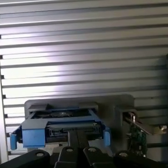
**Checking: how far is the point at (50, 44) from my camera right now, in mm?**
Looks like 354 millimetres.

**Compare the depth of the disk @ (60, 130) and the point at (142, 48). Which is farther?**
I think the point at (142, 48).

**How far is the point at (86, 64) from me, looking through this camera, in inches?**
14.4 inches.

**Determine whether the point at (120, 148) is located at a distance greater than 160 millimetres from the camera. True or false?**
true

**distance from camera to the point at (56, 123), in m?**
Around 0.239 metres.

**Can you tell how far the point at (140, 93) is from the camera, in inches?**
Approximately 15.0 inches.

